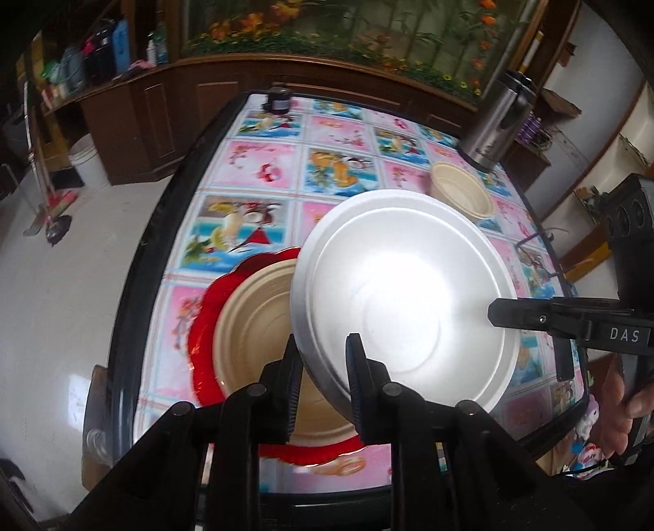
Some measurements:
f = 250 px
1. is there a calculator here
No.
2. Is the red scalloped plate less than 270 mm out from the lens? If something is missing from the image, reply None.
Yes.
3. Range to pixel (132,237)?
About 1063 mm.
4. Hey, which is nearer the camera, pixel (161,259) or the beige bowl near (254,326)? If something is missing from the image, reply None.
The beige bowl near (254,326).
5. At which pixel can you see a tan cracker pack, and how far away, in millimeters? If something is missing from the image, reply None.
None
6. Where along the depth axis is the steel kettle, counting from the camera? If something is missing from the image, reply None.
About 425 mm.
